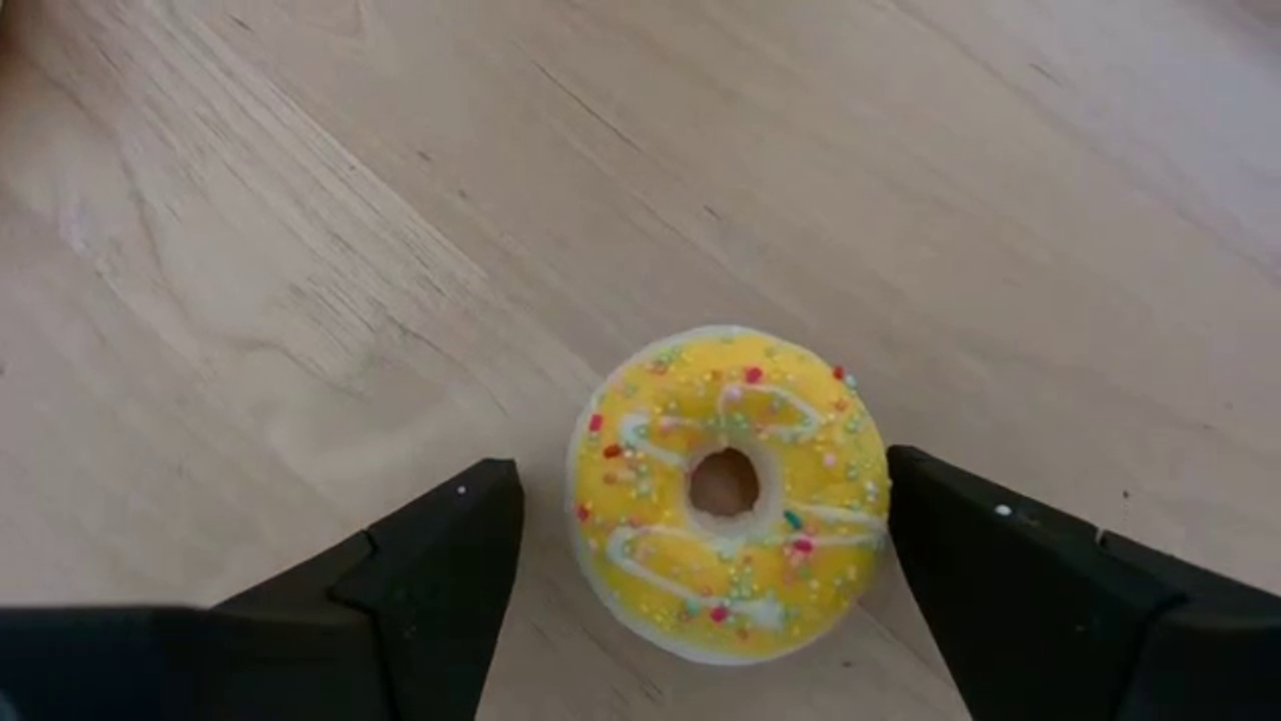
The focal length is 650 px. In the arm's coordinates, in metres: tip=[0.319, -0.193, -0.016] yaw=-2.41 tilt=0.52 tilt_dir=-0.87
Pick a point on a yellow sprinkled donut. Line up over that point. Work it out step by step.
Yellow sprinkled donut: pixel (725, 491)
Going straight down, the gripper lands at: (706, 473)
Gap right in the picture ~ 0.001 m
Gap up in the picture ~ -0.003 m
Picture right, in the arm's axes = (cos(yaw), sin(yaw)) = (cos(-2.41), sin(-2.41)) = (-0.744, -0.668)
Picture up, in the arm's axes = (-sin(yaw), cos(yaw)) = (0.668, -0.744)
Move = gap right * picture right + gap up * picture up = 0.001 * (-0.744, -0.668) + (-0.003) * (0.668, -0.744) = (-0.003, 0.002) m
Target = tip + move = (0.319, -0.193) + (-0.003, 0.002) = (0.316, -0.191) m
Distance to move = sqrt((-0.003)**2 + 0.002**2) = 0.004 m
Lined up to begin with (within 0.02 m)? 0.004 < 0.02, so yes
